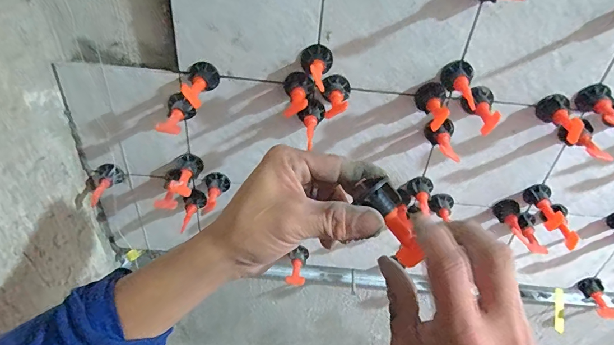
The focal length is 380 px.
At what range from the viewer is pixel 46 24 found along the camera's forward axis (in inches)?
15.82

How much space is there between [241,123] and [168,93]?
0.088 metres

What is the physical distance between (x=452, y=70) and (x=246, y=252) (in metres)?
0.294

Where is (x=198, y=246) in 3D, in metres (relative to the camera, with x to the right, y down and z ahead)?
(-0.073, 0.050, 0.258)

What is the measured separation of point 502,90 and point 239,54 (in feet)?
0.930

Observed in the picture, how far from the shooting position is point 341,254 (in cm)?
58.7

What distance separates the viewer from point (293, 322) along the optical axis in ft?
2.461

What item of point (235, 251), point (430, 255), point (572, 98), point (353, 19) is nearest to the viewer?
point (430, 255)

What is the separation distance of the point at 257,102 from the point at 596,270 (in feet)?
1.827

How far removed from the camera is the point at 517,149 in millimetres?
455

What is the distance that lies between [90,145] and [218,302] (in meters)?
0.373

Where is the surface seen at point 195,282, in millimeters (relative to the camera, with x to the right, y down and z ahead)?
(-76, 76, 263)

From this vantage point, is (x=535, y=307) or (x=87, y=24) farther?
(x=535, y=307)

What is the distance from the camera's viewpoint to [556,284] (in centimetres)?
59.2

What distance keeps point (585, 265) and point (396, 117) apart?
39.1 centimetres

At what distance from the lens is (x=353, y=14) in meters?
0.374

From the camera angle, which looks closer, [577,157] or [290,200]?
[290,200]

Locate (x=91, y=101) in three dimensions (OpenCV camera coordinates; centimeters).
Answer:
(-25.5, -8.4, 45.2)

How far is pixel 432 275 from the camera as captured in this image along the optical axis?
20.7 cm

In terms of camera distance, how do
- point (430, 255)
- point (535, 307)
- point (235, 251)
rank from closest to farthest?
point (430, 255), point (235, 251), point (535, 307)

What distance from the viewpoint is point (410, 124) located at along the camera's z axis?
1.456ft

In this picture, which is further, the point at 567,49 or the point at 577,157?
the point at 577,157

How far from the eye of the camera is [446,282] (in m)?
0.203
